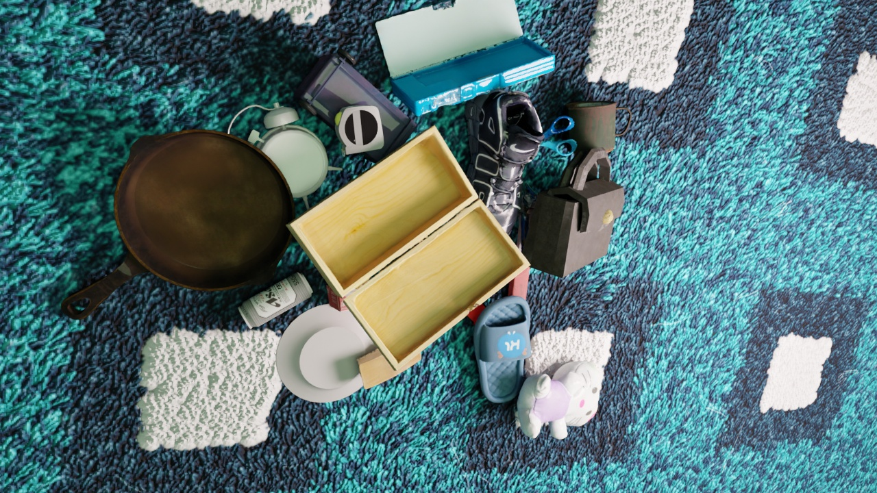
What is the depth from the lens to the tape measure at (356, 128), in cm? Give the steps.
Edges: (354, 105), (363, 152)
Physical size parallel to the image plane ~ 6.5 cm
Apparent size = sqrt((363 - 354)**2 + (152 - 105)**2) = 48 px
Focal length ~ 630 px
Depth = focal length * physical size / apparent size = 630 * 6.5 / 48 = 85.3 cm
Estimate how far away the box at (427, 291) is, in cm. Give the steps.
Edges: (357, 177), (458, 322)
Physical size parallel to the image plane ~ 24.8 cm
Apparent size = sqrt((458 - 357)**2 + (322 - 177)**2) = 177 px
Depth = focal length * physical size / apparent size = 630 * 24.8 / 177 = 88.3 cm
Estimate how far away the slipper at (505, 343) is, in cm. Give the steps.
Edges: (501, 298), (503, 403)
Physical size parallel to the image plane ~ 18.4 cm
Apparent size = sqrt((503 - 501)**2 + (403 - 298)**2) = 105 px
Depth = focal length * physical size / apparent size = 630 * 18.4 / 105 = 110.4 cm
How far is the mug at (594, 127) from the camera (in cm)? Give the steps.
Edges: (567, 114), (629, 114)
Physical size parallel to the image plane ~ 10.7 cm
Apparent size = 629 - 567 = 62 px
Depth = focal length * physical size / apparent size = 630 * 10.7 / 62 = 108.7 cm
